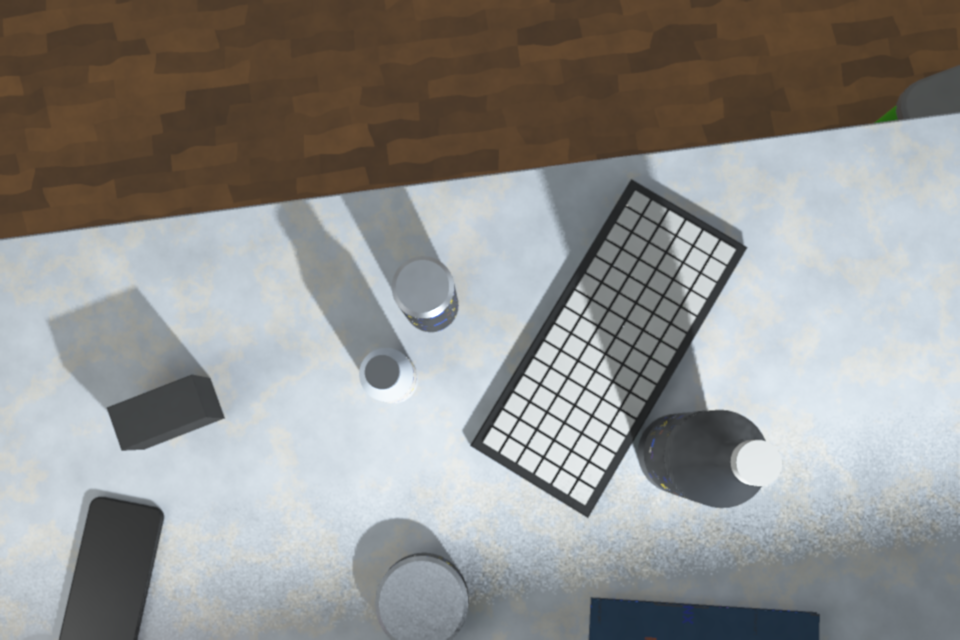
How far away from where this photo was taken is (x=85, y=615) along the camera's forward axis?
96.4 centimetres

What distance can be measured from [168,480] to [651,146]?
123.4 centimetres

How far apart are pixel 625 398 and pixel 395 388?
224 millimetres

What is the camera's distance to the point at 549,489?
0.967 meters

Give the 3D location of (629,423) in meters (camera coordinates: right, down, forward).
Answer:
(0.141, 0.097, 0.970)

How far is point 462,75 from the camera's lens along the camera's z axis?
195.7 cm

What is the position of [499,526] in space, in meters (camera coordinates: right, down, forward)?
(0.018, 0.196, 0.978)

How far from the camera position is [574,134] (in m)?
1.943

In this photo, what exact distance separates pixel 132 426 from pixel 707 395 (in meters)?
0.534

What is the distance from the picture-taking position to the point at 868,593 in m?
0.968

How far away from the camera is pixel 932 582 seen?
968 mm

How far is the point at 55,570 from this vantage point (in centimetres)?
97.7

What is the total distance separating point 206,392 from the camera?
3.143ft

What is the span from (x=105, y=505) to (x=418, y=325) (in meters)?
0.345
